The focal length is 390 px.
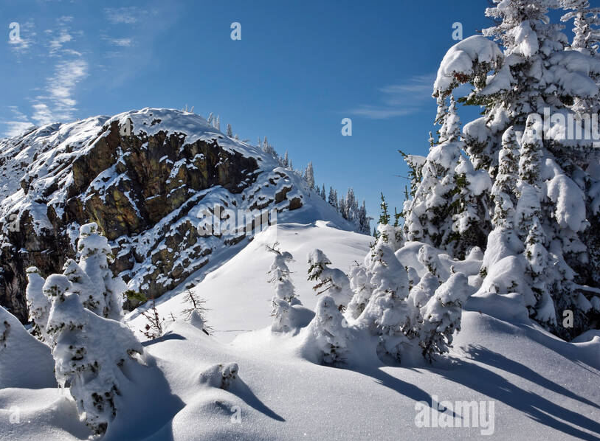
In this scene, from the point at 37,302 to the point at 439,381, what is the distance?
818 cm

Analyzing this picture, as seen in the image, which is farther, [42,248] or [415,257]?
[42,248]

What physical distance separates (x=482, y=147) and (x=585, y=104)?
11.1 feet

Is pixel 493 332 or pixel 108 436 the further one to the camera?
pixel 493 332

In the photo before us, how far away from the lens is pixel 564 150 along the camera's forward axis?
12557 millimetres

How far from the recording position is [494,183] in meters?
12.1

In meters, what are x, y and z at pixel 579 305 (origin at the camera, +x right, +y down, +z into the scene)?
(7.11, 2.30, 11.28)

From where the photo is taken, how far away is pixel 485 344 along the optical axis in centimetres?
897

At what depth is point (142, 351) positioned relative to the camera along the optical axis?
248 inches

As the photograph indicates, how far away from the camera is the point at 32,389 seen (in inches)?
230

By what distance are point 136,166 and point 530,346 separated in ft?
196

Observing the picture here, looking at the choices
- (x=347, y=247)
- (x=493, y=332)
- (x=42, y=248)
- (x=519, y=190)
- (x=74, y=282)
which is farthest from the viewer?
(x=42, y=248)

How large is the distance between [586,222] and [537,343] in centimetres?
400

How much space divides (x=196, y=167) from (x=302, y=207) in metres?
18.6

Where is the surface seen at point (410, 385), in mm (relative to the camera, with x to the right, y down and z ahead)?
(1958, 3037, 7250)

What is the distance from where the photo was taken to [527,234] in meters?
11.1

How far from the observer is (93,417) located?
201 inches

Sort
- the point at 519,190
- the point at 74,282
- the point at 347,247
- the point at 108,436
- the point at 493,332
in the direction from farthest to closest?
1. the point at 347,247
2. the point at 519,190
3. the point at 493,332
4. the point at 74,282
5. the point at 108,436

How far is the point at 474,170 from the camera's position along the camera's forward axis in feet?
41.7

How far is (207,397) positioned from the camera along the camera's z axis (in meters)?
5.54

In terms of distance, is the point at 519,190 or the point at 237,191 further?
the point at 237,191

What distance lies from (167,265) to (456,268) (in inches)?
1646

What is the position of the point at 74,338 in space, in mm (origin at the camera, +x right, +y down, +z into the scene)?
(-3387, 1773, 5220)
